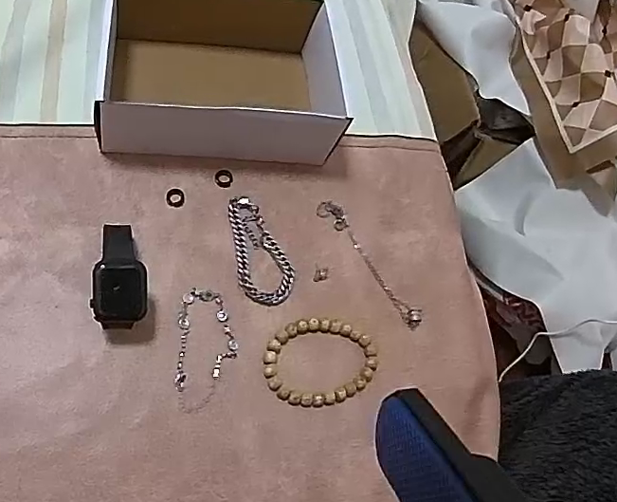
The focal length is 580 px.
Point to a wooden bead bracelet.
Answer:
(319,354)

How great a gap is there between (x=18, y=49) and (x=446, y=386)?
1.453 ft

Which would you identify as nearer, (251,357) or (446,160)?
(251,357)

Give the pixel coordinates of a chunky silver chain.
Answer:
(255, 248)

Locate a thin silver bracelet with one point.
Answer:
(205, 347)

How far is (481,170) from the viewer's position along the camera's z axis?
93.4cm

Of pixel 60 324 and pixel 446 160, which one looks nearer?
pixel 60 324

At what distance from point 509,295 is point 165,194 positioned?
2.022 ft

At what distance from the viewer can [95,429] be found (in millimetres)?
351

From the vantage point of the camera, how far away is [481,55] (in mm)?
929

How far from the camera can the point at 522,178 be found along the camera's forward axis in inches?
35.58

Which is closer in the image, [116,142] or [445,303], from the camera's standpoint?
[116,142]

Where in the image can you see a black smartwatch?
(120, 286)

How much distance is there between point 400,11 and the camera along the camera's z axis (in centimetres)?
61.8

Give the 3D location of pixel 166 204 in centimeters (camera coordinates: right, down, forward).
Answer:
(-10.5, -3.5, 42.2)

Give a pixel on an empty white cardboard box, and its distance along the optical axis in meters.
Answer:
(220, 129), 0.405 meters

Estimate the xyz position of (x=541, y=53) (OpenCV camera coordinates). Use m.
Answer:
(0.434, -0.330, 0.938)

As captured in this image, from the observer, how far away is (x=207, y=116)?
38.7 centimetres

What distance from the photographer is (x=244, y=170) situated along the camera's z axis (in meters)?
0.45

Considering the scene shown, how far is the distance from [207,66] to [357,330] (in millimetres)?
251

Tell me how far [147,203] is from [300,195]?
12.1cm

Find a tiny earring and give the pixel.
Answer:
(319, 275)

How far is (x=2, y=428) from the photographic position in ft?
1.08
